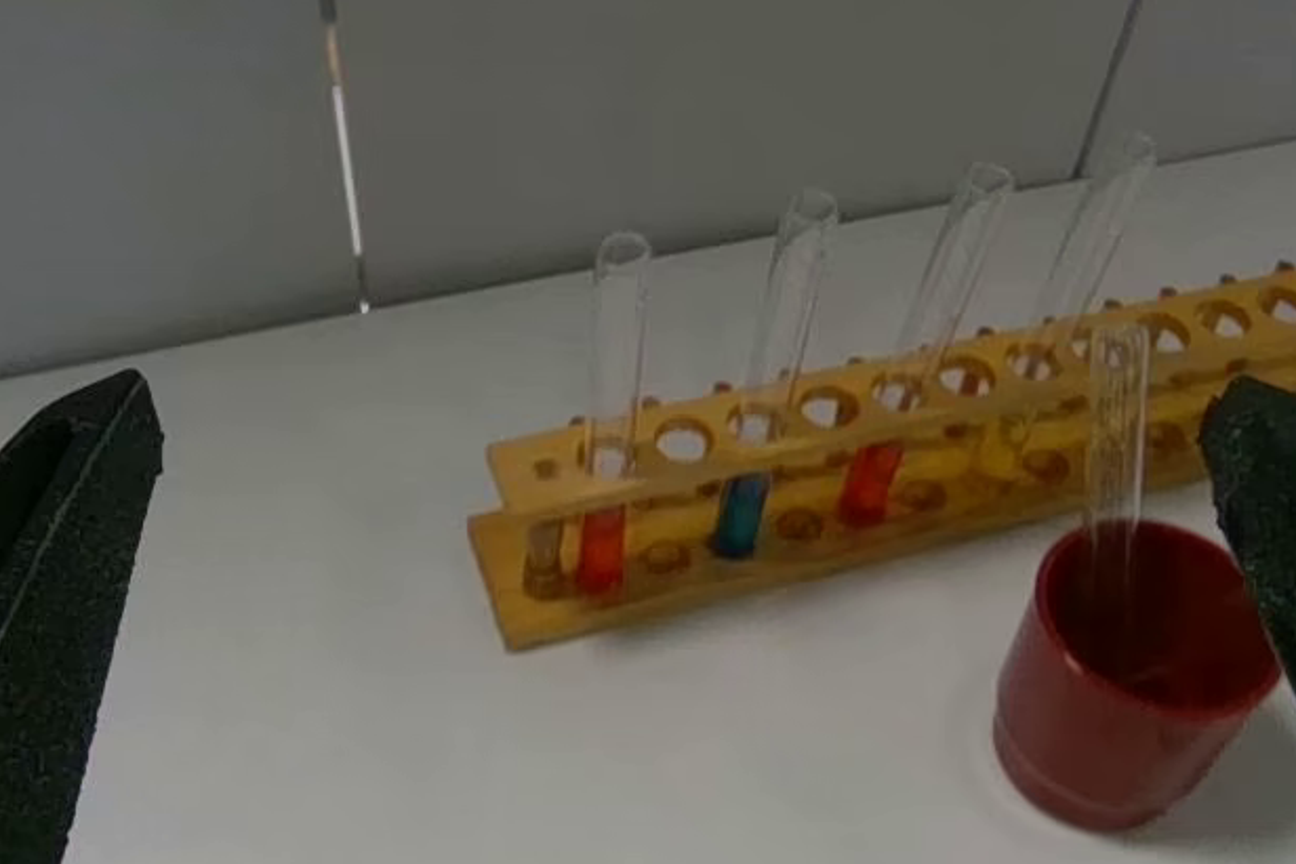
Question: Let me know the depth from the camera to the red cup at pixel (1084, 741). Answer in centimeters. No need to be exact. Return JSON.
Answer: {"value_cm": 45}

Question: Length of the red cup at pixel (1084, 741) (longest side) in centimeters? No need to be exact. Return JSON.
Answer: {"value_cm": 11}

